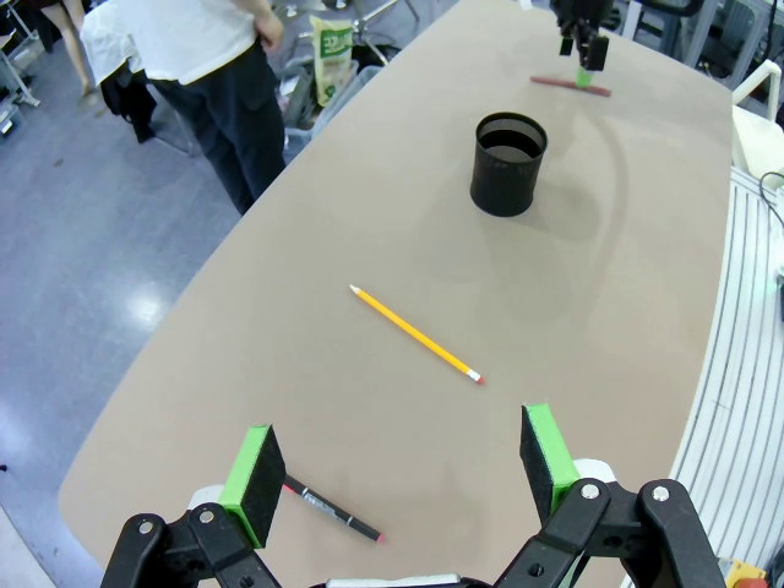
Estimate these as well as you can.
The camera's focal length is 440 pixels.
Input: Compare the depth of the black pen at x=347, y=520 and the pen holder at x=510, y=140. Which is farther?
Output: pen holder
Input: Width of the pen holder at x=510, y=140 please. Use cm. Digits only.
Output: 7.1
